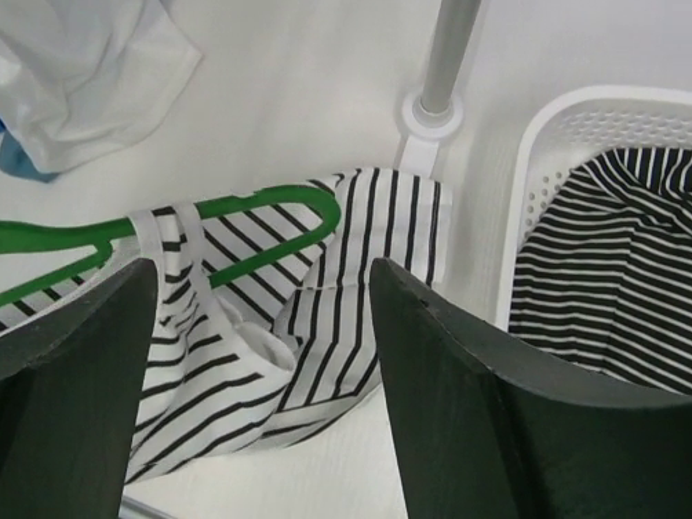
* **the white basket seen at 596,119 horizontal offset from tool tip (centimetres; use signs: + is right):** +26.9
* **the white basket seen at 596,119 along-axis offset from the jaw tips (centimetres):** 24.9
